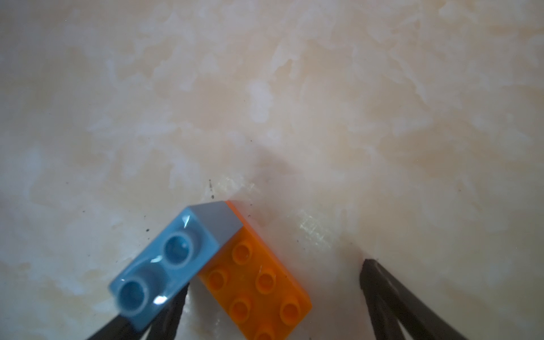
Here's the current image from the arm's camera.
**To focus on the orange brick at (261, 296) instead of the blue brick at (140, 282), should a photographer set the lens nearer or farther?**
farther

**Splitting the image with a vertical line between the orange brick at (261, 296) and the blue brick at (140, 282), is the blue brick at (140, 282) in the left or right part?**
left

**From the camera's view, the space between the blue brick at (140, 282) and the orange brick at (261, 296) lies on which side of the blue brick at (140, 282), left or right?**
right

